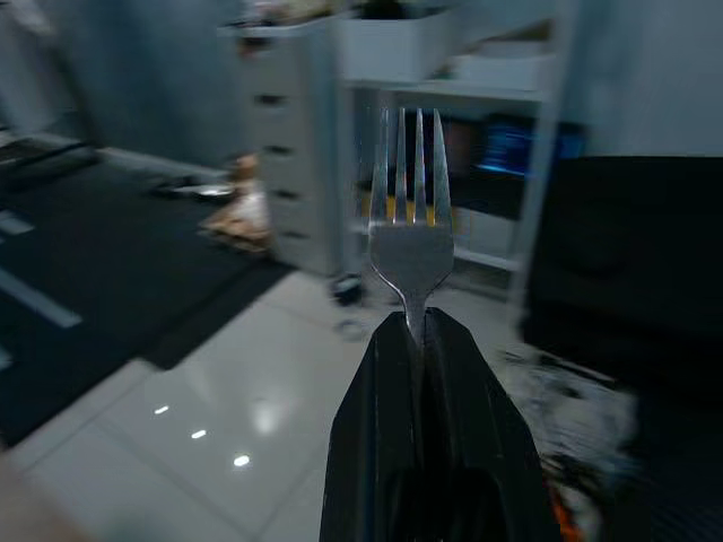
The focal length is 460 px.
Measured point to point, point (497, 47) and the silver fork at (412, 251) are 1.014 meters apart.
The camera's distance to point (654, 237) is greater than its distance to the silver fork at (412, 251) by 0.767 meters.
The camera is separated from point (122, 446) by 0.980 meters.
